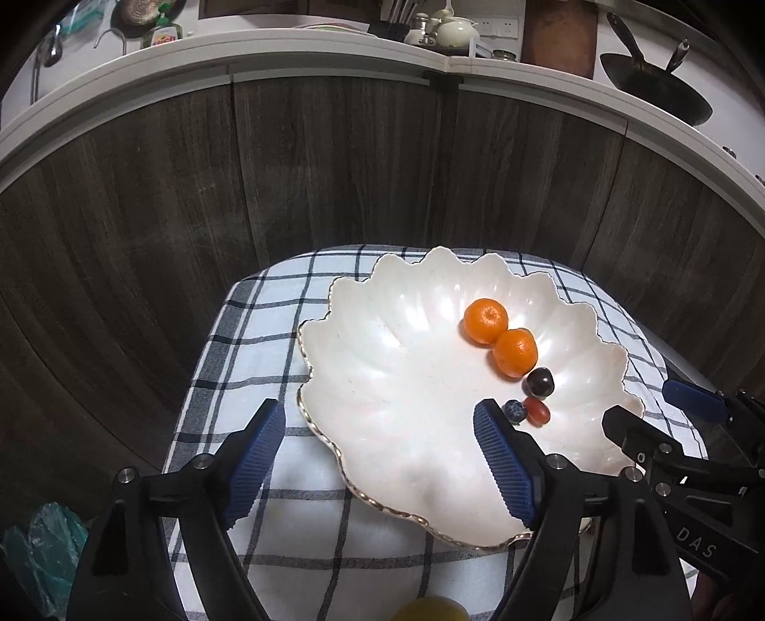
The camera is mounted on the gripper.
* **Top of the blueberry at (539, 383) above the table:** 0.026 meters.
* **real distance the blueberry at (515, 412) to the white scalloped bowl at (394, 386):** 0.107 meters.
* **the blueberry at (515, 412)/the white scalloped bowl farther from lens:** The white scalloped bowl.
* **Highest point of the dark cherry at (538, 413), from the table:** 0.020 meters.
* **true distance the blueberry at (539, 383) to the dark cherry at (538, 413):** 0.031 meters.
